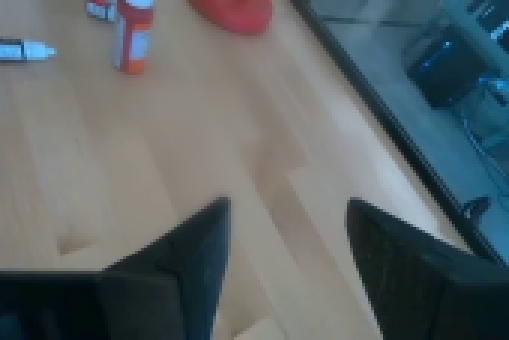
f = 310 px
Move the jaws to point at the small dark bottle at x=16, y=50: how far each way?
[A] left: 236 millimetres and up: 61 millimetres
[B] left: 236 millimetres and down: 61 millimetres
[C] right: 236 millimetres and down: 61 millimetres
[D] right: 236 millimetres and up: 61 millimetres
[A]
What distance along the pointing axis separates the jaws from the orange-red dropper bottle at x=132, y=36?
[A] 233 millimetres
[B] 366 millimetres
[A]
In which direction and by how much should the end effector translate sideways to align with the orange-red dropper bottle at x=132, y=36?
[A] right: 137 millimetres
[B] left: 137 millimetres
[B]
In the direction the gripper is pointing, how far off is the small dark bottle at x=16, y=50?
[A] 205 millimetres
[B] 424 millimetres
[A]
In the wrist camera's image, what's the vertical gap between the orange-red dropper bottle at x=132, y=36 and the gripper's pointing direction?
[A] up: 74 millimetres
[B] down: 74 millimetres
[A]
